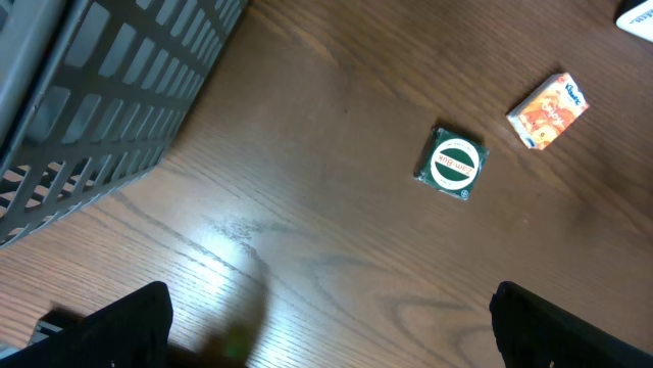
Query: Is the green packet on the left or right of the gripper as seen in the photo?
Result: right
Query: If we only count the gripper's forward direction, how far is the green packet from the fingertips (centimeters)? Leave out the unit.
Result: 26.4
